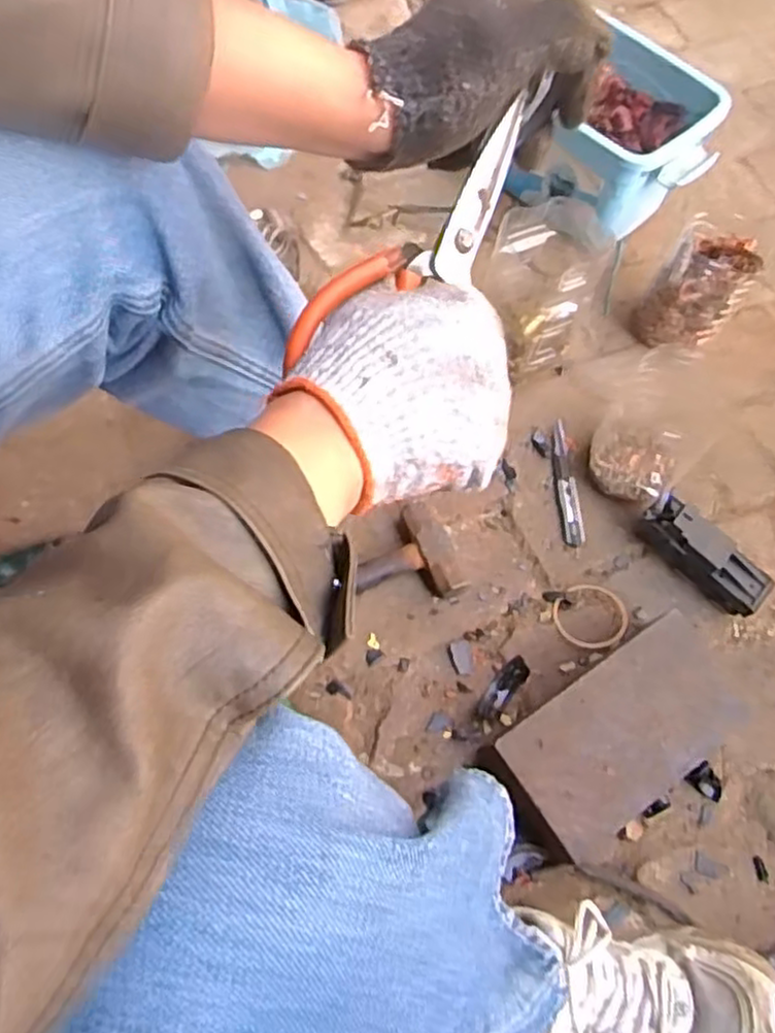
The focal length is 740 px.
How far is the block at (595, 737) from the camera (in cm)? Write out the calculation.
Opposite edges: (518, 813), (719, 660)
Real size ≈ 22.0 cm
Apparent size = √((719 - 518)² + (813 - 660)²) = 253 px
Distance from the camera = focal length × real size / apparent size = 740 × 22.0 / 253 = 64.3 cm
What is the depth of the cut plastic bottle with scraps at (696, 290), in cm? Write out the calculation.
Opposite edges: (727, 235), (653, 348)
Real size ≈ 15.3 cm
Apparent size = √((727 - 653)² + (348 - 235)²) = 135 px
Distance from the camera = focal length × real size / apparent size = 740 × 15.3 / 135 = 83.9 cm
